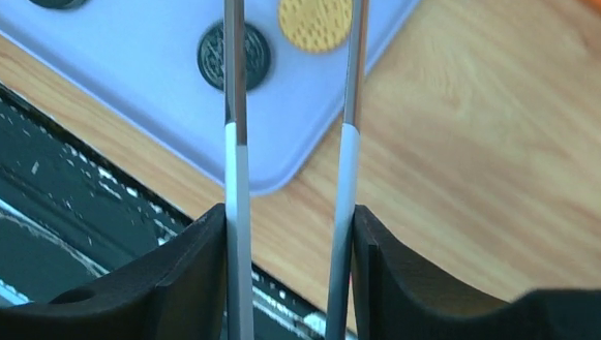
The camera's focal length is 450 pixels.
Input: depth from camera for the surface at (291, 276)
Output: 0.319 meters or so.
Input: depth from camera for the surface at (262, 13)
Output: 0.282 meters or so.
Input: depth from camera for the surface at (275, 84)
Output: 0.290 meters or so.
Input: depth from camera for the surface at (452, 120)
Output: 0.289 meters or so.
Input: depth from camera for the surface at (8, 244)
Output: 0.327 meters or so.
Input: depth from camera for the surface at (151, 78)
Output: 0.295 meters or so.
